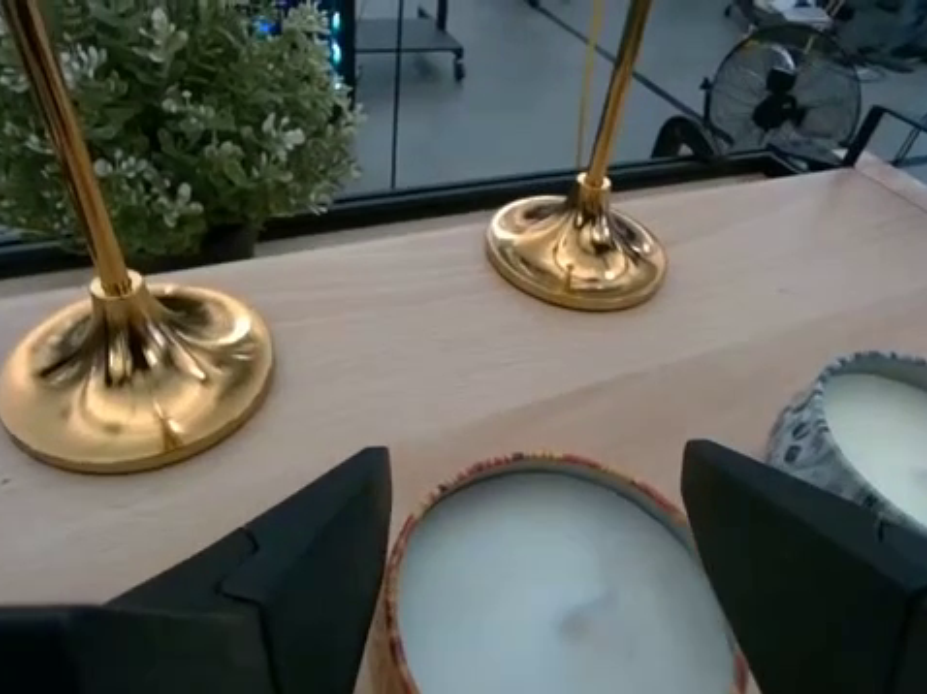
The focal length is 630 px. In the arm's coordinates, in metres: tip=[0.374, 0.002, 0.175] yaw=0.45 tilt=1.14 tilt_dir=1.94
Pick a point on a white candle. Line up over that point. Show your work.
White candle: at (565, 590)
Where the gripper would land: (520, 496)
Error right in the image ~ 0.008 m
Error up in the image ~ -0.016 m
Image right, in the arm's axes = (cos(yaw), sin(yaw)) = (cos(0.45), sin(0.45)) = (0.900, 0.435)
Image up, in the arm's axes = (-sin(yaw), cos(yaw)) = (-0.435, 0.900)
Move = error right * image right + error up * image up = 0.008 * (0.900, 0.435) + (-0.016) * (-0.435, 0.900) = (0.014, -0.011) m
New position = tip + move = (0.374, 0.002) + (0.014, -0.011) = (0.388, -0.009) m
Length of the move = sqrt(0.014**2 + (-0.011)**2) = 0.018 m
Already lined up (within 0.02 m)? 0.018 < 0.02, so yes
